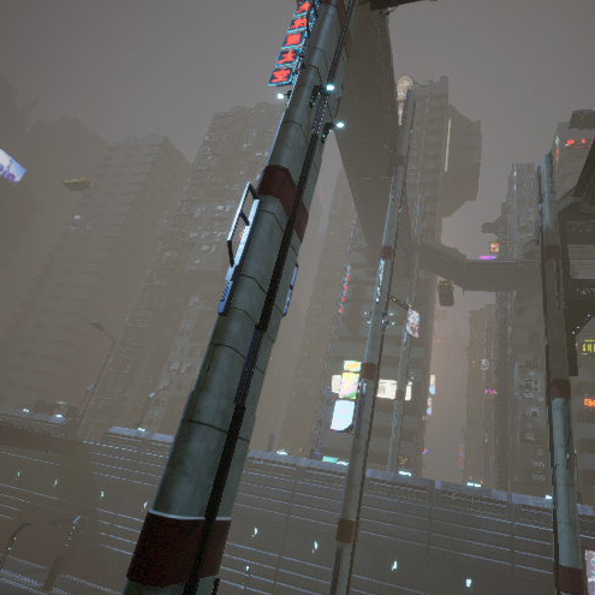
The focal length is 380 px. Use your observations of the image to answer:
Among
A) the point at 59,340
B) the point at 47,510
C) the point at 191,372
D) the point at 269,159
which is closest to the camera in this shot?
the point at 269,159

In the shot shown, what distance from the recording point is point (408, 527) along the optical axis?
95.1ft

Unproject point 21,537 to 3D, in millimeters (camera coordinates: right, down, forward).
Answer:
(-28532, 25089, 40593)

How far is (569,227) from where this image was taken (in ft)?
89.5

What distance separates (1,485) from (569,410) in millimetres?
56136

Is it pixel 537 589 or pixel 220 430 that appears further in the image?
pixel 537 589

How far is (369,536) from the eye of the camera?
29.4m

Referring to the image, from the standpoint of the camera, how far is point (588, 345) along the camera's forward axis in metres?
39.2

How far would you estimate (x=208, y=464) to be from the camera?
7933 mm

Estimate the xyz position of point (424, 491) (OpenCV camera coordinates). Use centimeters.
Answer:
(1070, 1621, 3010)

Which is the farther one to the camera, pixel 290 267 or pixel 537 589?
pixel 537 589

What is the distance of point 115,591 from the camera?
3412 cm

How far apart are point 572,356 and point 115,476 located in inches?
1686

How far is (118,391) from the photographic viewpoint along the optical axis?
62.6 m

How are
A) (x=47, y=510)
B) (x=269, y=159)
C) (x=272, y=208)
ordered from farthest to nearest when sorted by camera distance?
(x=47, y=510)
(x=269, y=159)
(x=272, y=208)

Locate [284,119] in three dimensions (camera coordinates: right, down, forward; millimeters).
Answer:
(-331, -5314, 12203)

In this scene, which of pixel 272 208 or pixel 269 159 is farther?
pixel 269 159

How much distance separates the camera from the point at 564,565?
51.3ft

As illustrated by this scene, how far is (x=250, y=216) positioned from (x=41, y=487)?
4794 cm

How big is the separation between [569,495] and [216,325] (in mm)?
19089

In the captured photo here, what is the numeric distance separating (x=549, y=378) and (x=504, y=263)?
25.5m

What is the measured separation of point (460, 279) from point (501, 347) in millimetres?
9918

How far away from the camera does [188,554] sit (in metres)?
7.29
